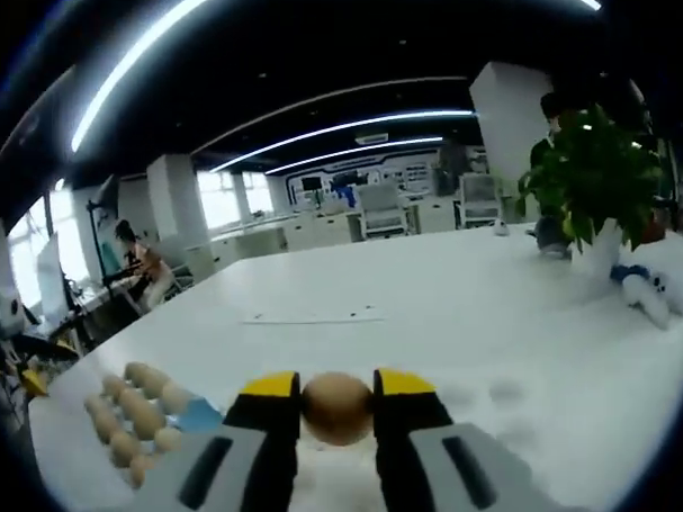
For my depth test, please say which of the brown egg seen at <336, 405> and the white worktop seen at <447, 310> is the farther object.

It would be the white worktop.

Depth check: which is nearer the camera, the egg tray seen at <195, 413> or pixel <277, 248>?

Should be the egg tray seen at <195, 413>.

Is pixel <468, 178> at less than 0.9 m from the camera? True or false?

false

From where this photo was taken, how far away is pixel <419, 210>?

That's 2.37 m.

